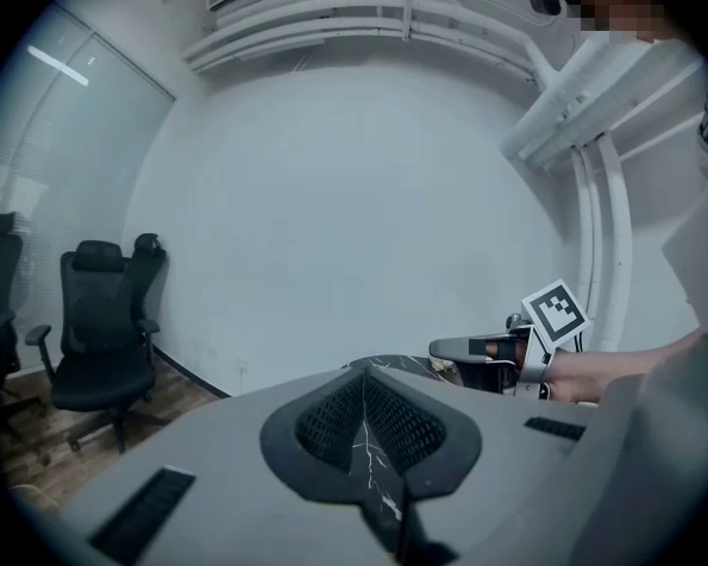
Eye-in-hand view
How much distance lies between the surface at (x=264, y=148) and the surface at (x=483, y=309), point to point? Around 70.3 inches.
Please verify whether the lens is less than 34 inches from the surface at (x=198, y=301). Nope.
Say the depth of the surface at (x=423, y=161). Around 35.6 inches.
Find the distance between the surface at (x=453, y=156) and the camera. Around 34.6 inches.
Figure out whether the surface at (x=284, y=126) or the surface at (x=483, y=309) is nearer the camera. The surface at (x=483, y=309).
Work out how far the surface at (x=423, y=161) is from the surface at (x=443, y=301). Around 32.8 inches.
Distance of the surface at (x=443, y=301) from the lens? Around 35.2 inches.
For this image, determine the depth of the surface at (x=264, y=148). Around 41.3 inches.
